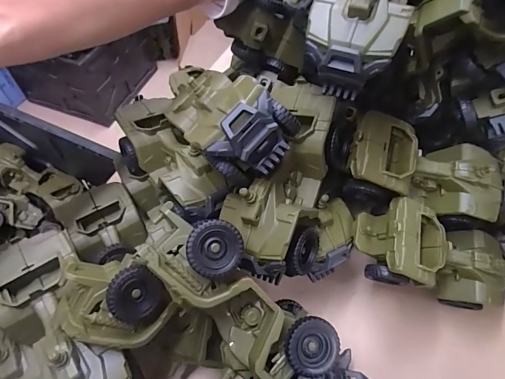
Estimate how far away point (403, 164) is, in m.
0.341
